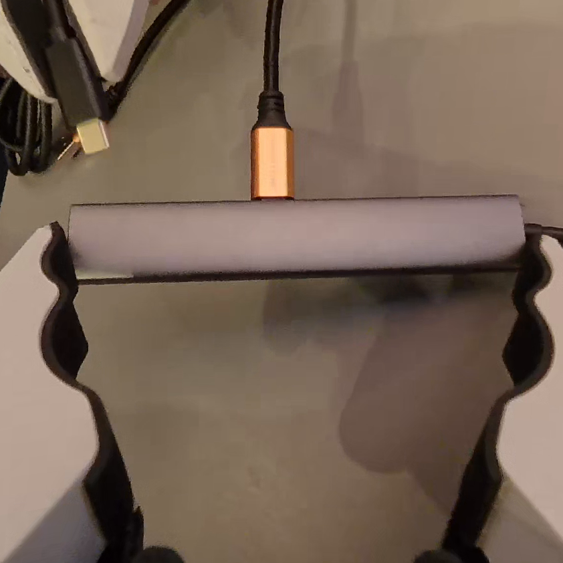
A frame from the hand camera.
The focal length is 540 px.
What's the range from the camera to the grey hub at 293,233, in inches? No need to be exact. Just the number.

6

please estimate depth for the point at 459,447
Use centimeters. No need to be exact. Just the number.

15

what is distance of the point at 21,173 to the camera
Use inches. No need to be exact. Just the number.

11

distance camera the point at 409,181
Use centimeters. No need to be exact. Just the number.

17

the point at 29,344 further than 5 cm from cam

Yes

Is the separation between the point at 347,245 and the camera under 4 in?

No

